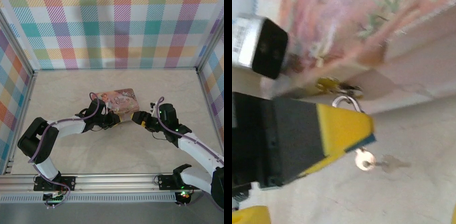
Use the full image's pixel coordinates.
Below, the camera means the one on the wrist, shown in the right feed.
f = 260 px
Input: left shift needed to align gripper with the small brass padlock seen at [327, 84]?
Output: yes
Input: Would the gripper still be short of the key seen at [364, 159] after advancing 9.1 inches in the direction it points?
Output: no
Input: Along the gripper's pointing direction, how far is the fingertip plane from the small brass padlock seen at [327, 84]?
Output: ~4.4 inches
